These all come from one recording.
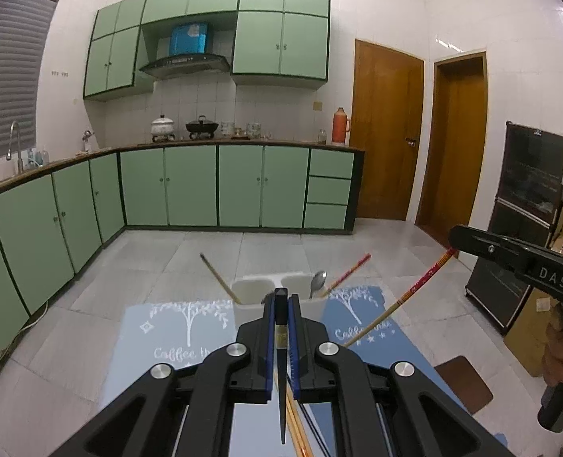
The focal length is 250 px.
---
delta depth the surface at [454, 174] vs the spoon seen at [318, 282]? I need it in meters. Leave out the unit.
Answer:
1.67
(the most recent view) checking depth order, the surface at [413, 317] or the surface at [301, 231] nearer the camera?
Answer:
surface at [413, 317]
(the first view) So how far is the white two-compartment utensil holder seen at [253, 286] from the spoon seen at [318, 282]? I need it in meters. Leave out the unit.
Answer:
0.11
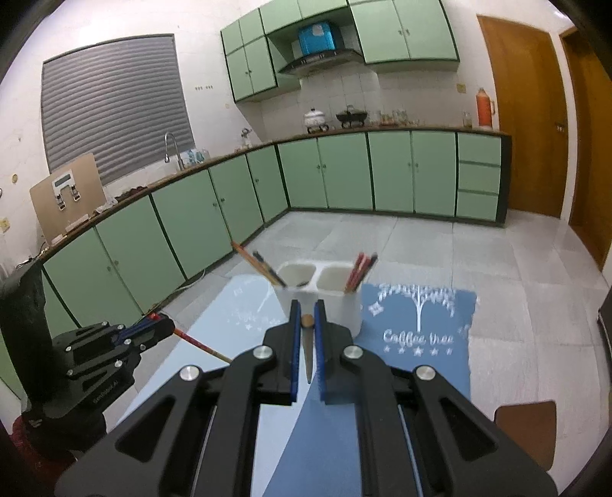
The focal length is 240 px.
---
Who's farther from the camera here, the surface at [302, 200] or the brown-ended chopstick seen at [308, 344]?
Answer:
surface at [302, 200]
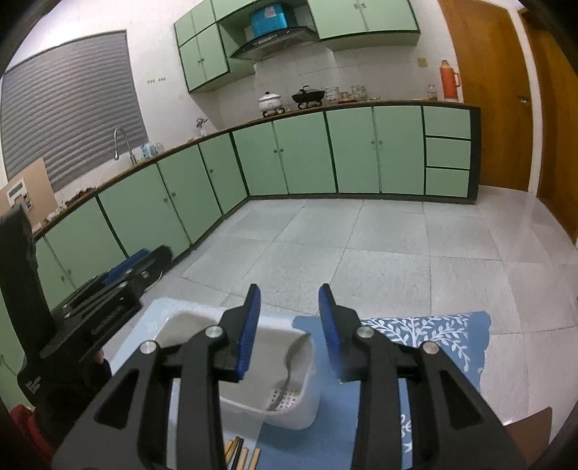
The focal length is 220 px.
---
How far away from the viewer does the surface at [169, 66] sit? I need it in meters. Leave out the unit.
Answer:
1.60
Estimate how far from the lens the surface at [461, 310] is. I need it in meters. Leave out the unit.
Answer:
0.70
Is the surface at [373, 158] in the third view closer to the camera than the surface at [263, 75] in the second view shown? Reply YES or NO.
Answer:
YES.
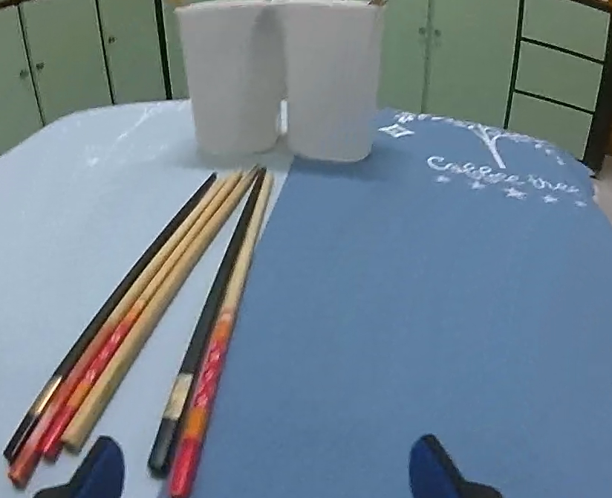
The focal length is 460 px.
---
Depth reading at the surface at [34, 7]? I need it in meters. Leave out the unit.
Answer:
1.30
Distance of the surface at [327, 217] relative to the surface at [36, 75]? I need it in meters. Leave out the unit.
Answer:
1.64
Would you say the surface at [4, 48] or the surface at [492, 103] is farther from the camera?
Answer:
surface at [492, 103]
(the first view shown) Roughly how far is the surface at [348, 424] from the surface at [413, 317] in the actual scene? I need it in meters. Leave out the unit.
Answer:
1.43
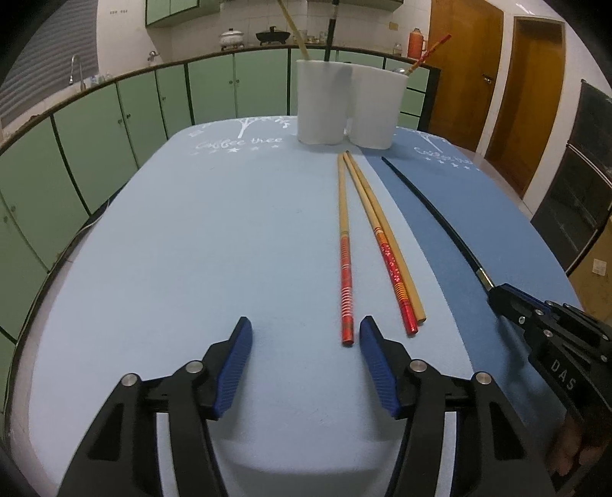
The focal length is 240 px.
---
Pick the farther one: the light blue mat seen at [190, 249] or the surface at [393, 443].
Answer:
light blue mat seen at [190, 249]
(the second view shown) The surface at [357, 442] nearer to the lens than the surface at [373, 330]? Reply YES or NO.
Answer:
YES.
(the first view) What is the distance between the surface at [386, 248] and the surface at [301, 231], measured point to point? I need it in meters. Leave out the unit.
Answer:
0.78
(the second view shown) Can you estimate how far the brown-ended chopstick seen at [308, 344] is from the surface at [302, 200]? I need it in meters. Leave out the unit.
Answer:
2.34
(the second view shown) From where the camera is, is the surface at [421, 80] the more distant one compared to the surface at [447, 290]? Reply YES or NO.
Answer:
YES.
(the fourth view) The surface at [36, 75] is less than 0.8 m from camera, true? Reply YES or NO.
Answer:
NO.
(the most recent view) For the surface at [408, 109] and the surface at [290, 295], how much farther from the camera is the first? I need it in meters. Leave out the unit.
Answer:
1.36
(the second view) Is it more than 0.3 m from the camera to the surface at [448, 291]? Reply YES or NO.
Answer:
YES.
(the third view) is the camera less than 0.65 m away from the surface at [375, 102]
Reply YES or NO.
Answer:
NO.
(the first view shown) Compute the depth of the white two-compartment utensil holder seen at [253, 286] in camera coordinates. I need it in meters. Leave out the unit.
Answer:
0.39
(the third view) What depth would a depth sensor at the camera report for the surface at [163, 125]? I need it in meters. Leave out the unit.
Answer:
1.76
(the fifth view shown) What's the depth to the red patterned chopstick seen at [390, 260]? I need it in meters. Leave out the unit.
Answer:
0.16
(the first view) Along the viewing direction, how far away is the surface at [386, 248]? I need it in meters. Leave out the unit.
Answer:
2.01
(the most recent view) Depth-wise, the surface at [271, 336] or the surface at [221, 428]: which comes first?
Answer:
surface at [221, 428]
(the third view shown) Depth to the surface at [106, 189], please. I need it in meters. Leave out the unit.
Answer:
0.98
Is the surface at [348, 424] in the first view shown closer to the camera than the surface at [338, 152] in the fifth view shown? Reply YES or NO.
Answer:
YES.
